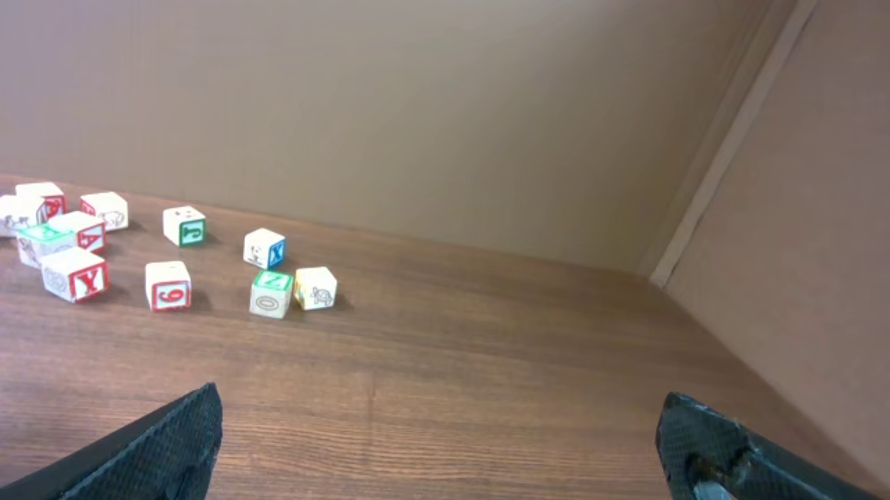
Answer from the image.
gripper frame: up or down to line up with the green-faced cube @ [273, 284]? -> Down
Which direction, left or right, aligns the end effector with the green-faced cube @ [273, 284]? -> Left
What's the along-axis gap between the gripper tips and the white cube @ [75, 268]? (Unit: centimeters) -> About 24.3 cm
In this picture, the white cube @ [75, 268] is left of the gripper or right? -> Left
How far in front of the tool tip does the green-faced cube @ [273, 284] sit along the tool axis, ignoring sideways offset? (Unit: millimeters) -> About 281 mm
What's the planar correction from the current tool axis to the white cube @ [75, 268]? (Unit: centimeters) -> 29.2 cm to the left, 9.1 cm down
